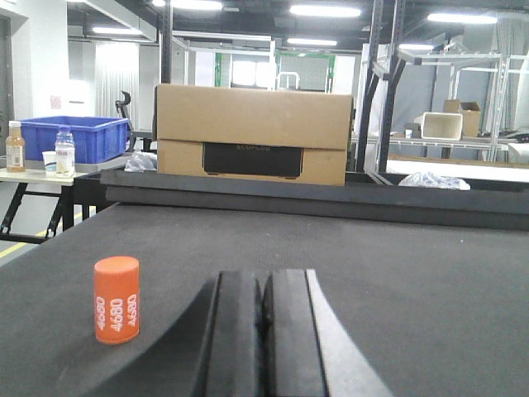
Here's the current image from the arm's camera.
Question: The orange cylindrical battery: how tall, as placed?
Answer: 7.8 cm

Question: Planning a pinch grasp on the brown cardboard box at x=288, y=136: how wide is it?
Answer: 20.3 cm

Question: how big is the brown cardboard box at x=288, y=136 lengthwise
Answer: 43.9 cm

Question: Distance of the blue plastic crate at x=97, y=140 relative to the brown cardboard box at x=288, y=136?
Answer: 92.1 cm

